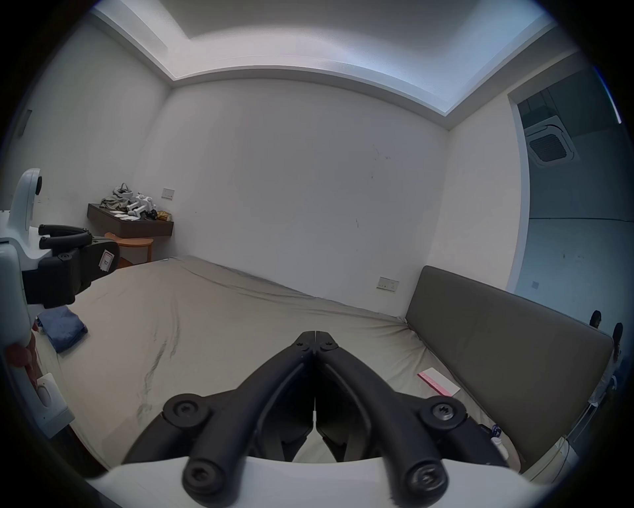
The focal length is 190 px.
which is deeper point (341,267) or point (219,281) Point (341,267)
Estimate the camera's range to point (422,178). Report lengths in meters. 1.34 metres
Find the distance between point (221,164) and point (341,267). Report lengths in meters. 1.35 metres
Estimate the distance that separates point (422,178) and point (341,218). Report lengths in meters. 0.80 metres
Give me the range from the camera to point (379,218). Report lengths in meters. 1.39 metres
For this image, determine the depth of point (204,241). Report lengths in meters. 1.44 metres
